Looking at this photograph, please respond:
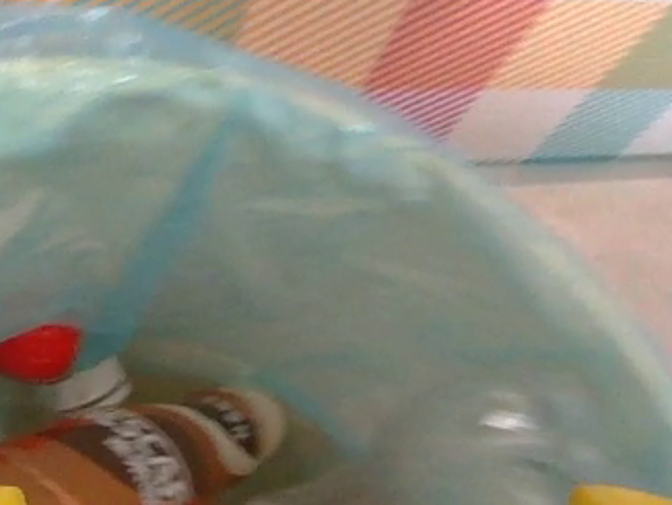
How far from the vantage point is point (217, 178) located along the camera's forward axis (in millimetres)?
221

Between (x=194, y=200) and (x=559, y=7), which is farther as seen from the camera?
(x=559, y=7)

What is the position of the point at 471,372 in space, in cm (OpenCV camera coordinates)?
(3.6, 3.1, 21.8)

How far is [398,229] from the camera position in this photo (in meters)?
0.216

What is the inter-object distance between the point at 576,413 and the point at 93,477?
0.130m

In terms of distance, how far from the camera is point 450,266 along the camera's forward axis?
214mm

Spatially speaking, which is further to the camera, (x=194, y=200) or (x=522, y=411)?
(x=194, y=200)

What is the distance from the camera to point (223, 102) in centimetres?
19.6

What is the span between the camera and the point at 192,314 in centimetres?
28.4

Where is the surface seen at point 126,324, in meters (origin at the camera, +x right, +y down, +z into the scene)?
(-0.073, 0.025, 0.278)

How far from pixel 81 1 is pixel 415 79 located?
213 millimetres

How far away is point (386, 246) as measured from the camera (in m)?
0.223

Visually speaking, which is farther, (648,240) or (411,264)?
(648,240)

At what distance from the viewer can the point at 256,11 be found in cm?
41.0

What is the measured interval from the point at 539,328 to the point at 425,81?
32.8 cm

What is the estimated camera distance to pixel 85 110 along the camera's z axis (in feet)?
0.632

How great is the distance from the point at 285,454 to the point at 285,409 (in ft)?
0.056
